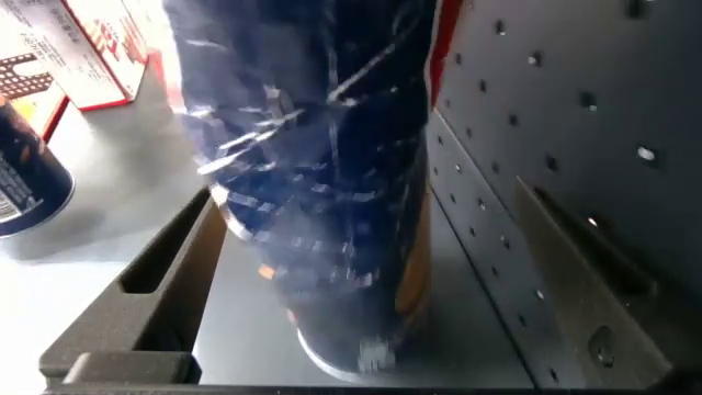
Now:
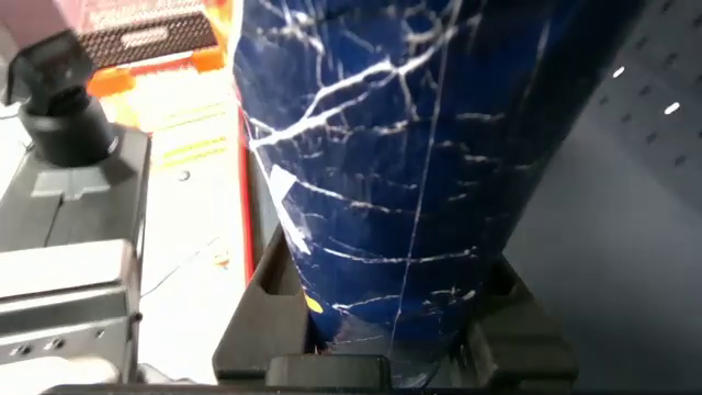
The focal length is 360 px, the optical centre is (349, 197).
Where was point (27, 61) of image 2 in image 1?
out of view
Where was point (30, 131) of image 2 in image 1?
out of view
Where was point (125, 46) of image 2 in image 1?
[18, 75]
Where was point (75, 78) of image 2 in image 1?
out of view
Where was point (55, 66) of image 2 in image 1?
out of view
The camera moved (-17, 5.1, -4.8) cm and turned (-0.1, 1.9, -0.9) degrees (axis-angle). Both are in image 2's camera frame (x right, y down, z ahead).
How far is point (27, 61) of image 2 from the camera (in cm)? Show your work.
Match in image 1: out of view, so can't triangulate
Estimated depth: about 34.4 cm
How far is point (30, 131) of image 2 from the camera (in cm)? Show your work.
Match in image 1: out of view, so can't triangulate
Estimated depth: about 39.6 cm
